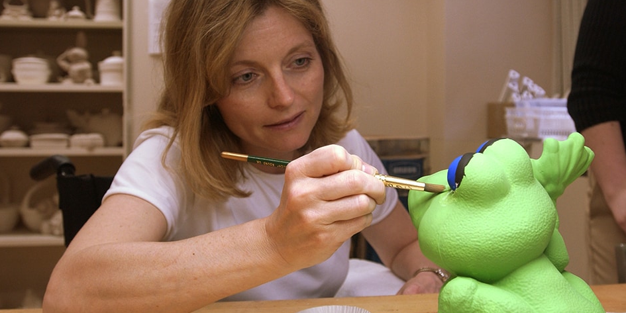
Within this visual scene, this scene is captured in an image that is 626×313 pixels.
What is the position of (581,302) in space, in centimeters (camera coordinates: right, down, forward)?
(30, 16, 57)

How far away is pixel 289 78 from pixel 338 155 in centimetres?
35

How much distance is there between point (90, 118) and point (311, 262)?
2055mm

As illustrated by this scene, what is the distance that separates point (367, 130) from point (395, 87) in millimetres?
160

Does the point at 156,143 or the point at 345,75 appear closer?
the point at 156,143

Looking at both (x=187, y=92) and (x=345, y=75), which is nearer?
(x=187, y=92)

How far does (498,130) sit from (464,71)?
23cm

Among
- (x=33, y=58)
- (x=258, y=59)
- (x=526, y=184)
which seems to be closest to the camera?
(x=526, y=184)

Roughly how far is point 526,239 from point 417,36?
106 centimetres

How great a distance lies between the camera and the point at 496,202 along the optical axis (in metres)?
0.56

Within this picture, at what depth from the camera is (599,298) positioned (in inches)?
34.9

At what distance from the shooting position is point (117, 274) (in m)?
0.69

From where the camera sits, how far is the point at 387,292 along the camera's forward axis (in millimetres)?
1212

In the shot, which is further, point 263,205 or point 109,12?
point 109,12

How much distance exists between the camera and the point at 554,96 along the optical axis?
1758mm

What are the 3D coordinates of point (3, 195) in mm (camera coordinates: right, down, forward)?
(-1484, 187, 2417)

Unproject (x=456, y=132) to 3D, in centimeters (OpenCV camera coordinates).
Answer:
(46, -8, 161)

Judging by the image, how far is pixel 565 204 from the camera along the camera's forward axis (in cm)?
174

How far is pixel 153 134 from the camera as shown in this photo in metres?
0.99

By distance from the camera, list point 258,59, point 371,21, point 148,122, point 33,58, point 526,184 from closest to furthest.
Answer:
point 526,184 → point 258,59 → point 148,122 → point 371,21 → point 33,58

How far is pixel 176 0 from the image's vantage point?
93cm

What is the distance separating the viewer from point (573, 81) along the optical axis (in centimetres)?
119

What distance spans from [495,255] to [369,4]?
3.46ft
